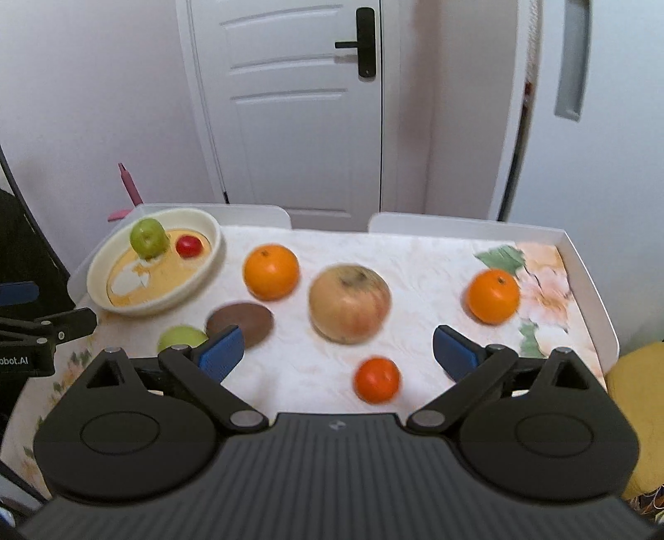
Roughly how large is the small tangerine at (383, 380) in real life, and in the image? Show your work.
True span ≈ 3.8 cm
Opposite edges: (352, 380), (401, 380)
Apparent span = 401 - 352 = 49 px
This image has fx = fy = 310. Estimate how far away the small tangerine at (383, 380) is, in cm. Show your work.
Distance from the camera = focal length · true span / apparent span = 310 · 3.8 / 49 = 24.0 cm
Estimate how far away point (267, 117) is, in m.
1.183
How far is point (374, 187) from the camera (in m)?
1.325
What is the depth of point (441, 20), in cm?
70.1
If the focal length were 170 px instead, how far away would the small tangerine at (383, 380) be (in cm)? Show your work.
Distance from the camera = focal length · true span / apparent span = 170 · 3.8 / 49 = 13.2 cm
